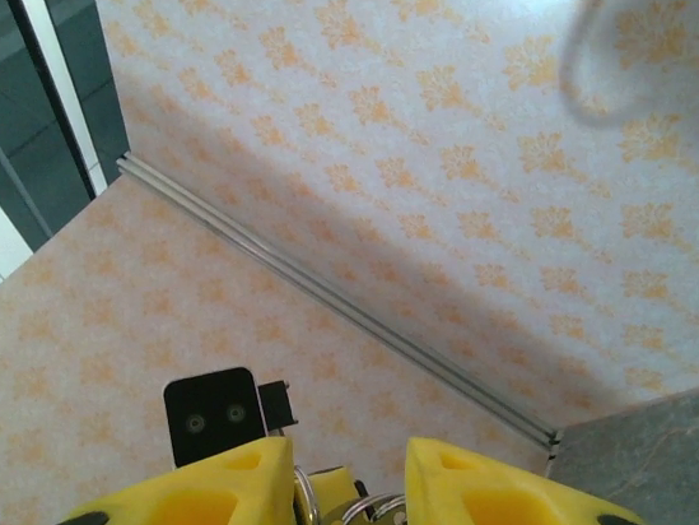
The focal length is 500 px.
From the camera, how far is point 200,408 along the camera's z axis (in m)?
0.221

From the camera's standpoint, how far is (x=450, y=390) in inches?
36.16

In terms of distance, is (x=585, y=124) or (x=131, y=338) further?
(x=131, y=338)

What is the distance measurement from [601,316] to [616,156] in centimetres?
24.4

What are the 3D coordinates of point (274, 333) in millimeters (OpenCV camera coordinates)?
(-134, 127, 889)

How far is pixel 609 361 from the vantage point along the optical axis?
68.3 cm

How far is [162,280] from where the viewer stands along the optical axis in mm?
883

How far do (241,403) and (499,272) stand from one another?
0.506 m

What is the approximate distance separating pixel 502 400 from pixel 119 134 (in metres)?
2.917

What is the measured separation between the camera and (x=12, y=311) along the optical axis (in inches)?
31.57

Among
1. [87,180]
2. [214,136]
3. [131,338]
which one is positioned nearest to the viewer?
[214,136]

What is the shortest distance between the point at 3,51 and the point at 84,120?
0.416 metres

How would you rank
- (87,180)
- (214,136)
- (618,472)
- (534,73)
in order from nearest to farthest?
(534,73), (618,472), (214,136), (87,180)

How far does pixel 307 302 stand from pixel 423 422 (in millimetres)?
301

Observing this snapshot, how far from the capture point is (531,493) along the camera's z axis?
0.069 m

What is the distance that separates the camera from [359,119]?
1.940 feet

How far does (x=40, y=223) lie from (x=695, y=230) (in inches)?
122.14

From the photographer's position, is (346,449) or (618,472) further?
(346,449)

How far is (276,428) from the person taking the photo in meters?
0.239

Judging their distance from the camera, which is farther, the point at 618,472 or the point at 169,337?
the point at 169,337

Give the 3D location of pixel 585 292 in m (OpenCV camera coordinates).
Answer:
(0.290, 0.037, 0.610)

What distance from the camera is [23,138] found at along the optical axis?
282.0cm

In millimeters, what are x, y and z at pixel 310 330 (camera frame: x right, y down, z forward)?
(-72, 124, 906)
